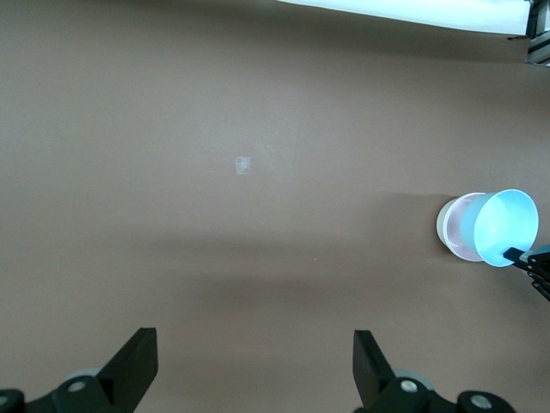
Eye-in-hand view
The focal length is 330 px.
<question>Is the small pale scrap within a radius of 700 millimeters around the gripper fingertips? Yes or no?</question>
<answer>Yes</answer>
